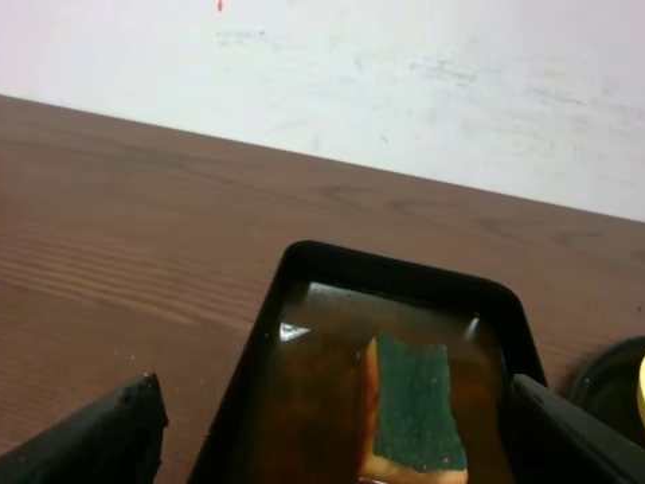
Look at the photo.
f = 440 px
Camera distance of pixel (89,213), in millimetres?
413 mm
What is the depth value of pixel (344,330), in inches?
13.0 in
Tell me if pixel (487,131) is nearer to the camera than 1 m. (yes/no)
yes
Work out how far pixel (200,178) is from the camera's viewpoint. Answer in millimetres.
503 mm
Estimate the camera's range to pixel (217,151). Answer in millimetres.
570 mm
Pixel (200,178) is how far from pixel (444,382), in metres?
0.356 m
